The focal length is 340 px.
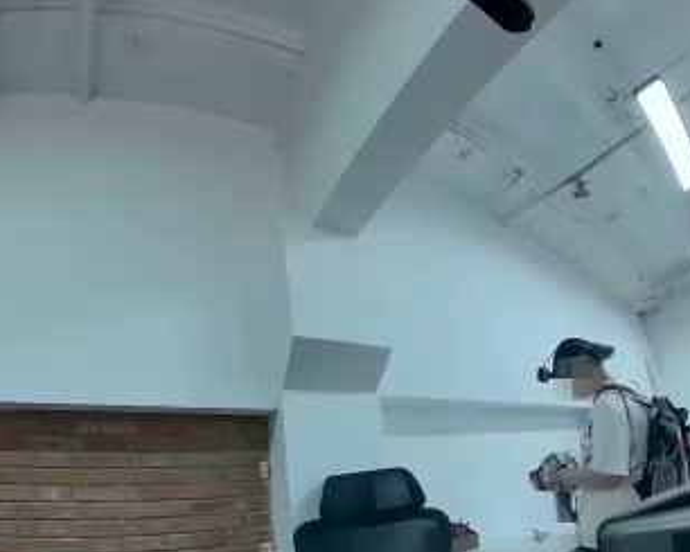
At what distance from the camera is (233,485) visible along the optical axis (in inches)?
38.86

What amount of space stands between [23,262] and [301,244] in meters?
1.044

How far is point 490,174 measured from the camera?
2.640 metres

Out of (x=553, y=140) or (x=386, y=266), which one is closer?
(x=386, y=266)

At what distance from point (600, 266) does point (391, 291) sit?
11.182 feet

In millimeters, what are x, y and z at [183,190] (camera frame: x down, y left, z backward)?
(-423, 716, -1513)

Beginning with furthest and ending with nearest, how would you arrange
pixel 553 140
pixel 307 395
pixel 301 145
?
1. pixel 553 140
2. pixel 301 145
3. pixel 307 395

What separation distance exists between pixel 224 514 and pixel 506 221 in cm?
312.6

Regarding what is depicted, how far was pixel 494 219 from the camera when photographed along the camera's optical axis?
3.004m

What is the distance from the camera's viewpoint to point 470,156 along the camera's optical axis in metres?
2.493

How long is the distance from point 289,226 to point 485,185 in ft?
6.441

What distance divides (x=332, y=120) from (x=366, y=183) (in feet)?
1.027

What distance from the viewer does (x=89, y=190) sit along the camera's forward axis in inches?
50.53

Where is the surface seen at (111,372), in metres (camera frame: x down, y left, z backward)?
(0.267, 0.747, -0.910)

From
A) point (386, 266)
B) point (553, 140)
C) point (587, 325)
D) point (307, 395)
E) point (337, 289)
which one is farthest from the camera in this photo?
point (587, 325)

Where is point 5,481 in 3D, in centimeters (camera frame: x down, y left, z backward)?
(55.4, 108.5, -63.0)

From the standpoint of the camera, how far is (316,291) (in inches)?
48.37

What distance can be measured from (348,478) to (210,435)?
527 millimetres

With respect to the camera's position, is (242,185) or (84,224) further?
(242,185)

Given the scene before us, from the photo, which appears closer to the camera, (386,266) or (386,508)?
(386,508)

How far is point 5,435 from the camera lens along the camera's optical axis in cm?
71.1

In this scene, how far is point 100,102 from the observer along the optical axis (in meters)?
1.656

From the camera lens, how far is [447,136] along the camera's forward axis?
2347mm
